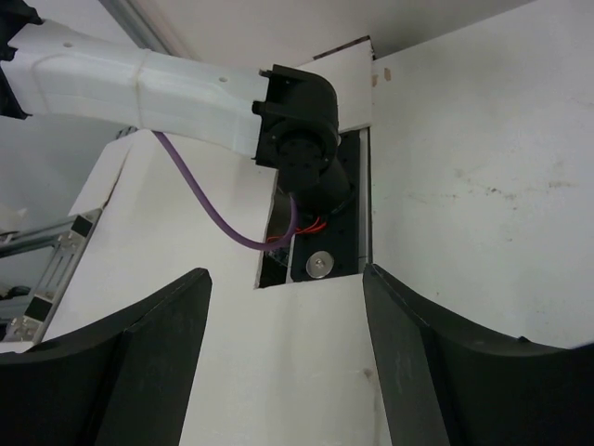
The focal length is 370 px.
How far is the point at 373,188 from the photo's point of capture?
396 mm

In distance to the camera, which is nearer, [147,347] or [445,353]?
[445,353]

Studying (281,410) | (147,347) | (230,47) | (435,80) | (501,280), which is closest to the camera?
(147,347)

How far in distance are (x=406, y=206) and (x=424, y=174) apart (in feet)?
0.14

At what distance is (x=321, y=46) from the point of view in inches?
22.79

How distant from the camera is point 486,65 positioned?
419mm

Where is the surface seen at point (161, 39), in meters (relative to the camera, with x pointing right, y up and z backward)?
(-0.220, 0.298, -0.577)

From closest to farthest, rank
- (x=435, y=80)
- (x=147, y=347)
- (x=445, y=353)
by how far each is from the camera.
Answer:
(x=445, y=353)
(x=147, y=347)
(x=435, y=80)

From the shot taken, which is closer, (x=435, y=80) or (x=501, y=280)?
(x=501, y=280)

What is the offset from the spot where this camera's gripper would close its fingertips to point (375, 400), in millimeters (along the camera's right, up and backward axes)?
(64, -113, -128)

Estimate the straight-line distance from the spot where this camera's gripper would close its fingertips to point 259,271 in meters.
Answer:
0.26

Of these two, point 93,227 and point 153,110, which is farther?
point 93,227

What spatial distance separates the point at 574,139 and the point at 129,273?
21.35 inches

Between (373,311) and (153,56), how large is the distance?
26.7 cm

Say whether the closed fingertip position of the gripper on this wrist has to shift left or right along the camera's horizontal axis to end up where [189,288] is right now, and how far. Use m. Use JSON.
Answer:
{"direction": "left", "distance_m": 0.031}

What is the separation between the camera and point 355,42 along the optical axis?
56.8 centimetres

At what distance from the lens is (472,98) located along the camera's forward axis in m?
0.40

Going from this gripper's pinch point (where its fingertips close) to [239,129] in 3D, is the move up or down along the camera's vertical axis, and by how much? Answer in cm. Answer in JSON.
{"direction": "up", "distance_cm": 9.7}

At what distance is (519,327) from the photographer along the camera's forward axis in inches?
10.28

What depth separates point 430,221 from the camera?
342 mm

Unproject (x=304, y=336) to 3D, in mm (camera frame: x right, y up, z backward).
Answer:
(6, -101, -334)

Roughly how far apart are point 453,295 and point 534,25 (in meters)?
0.35

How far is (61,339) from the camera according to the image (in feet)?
0.26

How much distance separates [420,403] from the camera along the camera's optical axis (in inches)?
3.18

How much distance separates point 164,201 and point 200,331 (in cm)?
48.5

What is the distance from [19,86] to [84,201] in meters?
0.48

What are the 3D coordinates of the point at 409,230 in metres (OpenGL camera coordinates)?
(0.105, -0.004, -0.346)
